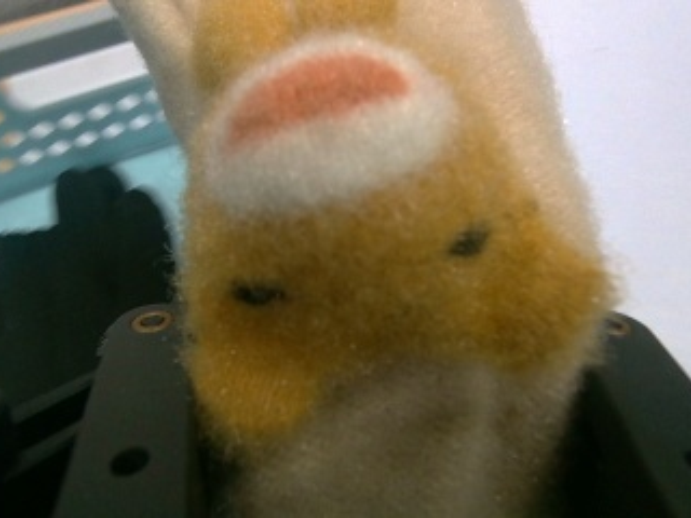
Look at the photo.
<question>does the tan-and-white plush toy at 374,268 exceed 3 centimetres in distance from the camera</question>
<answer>yep</answer>
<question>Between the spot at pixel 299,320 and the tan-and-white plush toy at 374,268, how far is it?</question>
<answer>1.2 centimetres</answer>
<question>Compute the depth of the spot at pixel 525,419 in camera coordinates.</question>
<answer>6.8 centimetres</answer>
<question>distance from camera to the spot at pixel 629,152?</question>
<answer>27.2 centimetres</answer>
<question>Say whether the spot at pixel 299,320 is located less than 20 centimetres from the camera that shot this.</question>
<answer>yep</answer>
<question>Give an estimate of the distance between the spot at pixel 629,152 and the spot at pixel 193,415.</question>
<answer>28.8 centimetres</answer>
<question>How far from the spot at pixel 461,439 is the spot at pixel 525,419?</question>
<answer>1.0 centimetres</answer>
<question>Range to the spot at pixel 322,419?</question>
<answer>6.4 centimetres</answer>
